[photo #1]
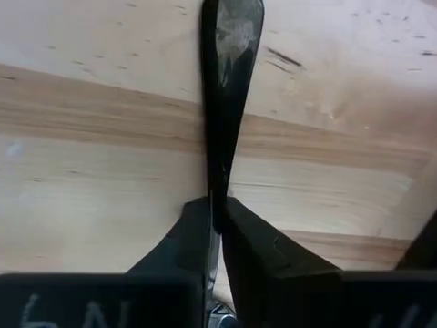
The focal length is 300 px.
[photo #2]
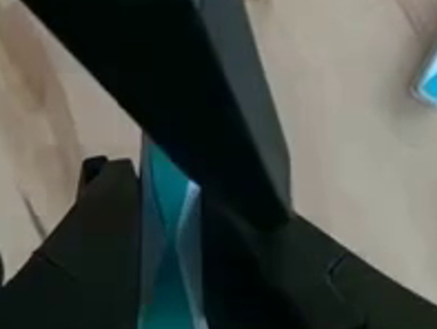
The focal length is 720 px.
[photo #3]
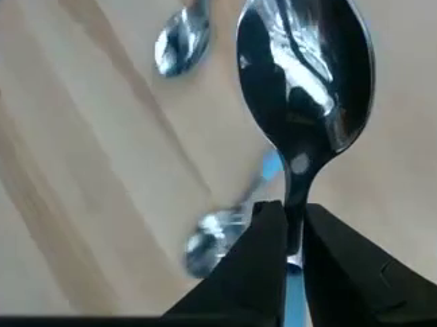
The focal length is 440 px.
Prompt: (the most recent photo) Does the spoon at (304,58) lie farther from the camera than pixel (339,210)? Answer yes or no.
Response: No

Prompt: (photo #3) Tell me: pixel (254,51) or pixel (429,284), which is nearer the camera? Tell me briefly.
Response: That would be pixel (429,284).

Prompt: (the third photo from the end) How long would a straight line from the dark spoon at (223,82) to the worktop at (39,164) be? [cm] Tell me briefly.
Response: Best guess: 4.7cm.

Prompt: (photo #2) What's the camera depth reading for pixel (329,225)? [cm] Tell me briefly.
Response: Roughly 20.6cm.

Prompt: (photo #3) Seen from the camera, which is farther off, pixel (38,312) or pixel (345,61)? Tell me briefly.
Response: My answer is pixel (38,312).

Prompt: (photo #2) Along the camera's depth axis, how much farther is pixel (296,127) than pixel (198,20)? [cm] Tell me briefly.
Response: Approximately 14.9cm.

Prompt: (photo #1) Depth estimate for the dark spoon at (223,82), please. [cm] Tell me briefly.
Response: Roughly 6.7cm.

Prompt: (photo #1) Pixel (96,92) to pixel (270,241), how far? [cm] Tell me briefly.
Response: 5.3cm

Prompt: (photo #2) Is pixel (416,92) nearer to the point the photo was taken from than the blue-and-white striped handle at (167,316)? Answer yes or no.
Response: No

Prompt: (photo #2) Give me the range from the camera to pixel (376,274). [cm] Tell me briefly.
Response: Approximately 7.7cm.

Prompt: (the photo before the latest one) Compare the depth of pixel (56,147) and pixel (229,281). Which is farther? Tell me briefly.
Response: Pixel (56,147), I'd say.

